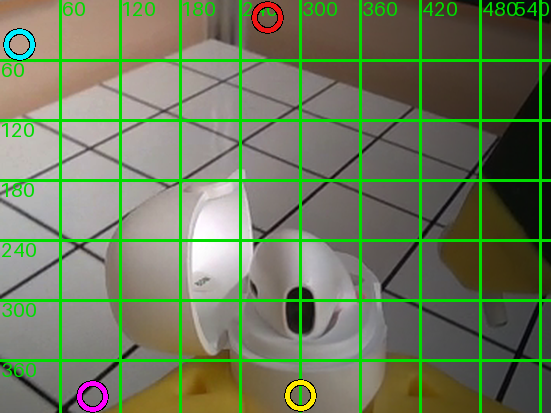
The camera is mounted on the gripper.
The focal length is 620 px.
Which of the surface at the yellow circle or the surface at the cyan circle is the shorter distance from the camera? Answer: the surface at the yellow circle
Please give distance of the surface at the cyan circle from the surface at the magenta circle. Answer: around 38.8 centimetres
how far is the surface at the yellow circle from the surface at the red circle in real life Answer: around 79.1 centimetres
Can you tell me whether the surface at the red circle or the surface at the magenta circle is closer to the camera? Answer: the surface at the magenta circle
